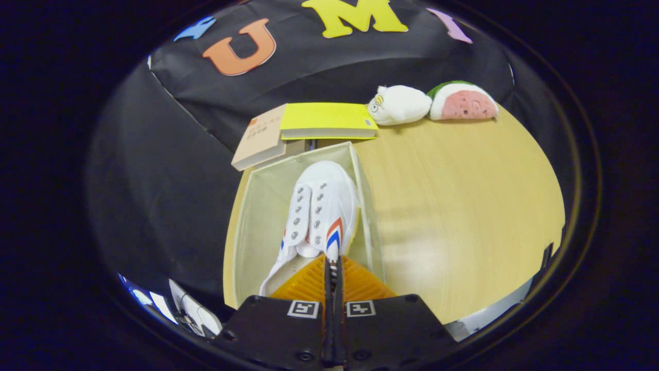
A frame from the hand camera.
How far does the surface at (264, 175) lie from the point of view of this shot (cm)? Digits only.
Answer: 28.7
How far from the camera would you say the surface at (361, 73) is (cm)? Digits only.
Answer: 48.0
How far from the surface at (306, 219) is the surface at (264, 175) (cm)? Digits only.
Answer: 17.3
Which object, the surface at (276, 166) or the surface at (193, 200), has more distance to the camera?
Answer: surface at (193, 200)
